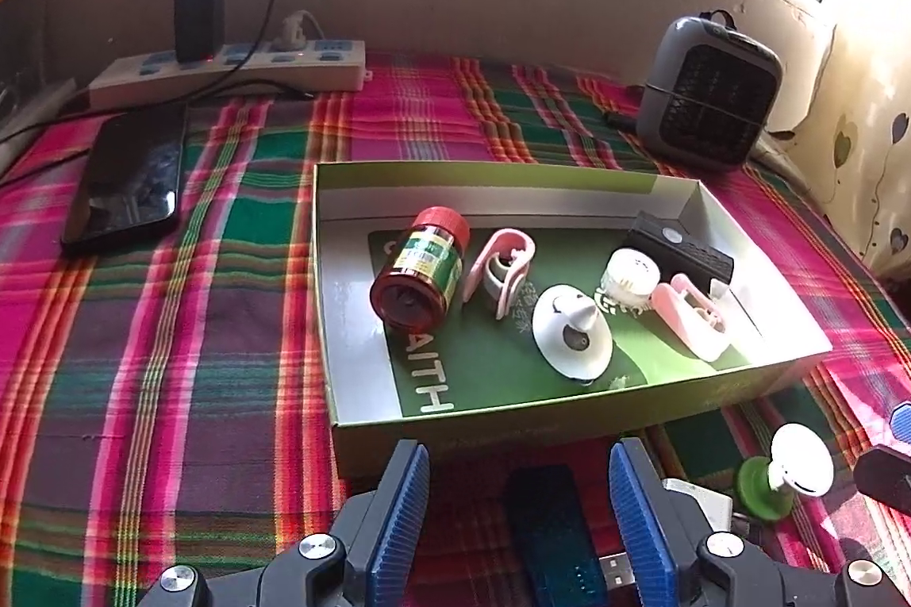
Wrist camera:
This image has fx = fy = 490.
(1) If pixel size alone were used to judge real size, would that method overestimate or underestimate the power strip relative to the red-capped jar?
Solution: underestimate
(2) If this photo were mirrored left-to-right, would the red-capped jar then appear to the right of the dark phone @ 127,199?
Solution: no
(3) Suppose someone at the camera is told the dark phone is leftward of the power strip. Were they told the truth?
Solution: yes
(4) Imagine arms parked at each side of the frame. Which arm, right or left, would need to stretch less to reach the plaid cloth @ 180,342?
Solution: left
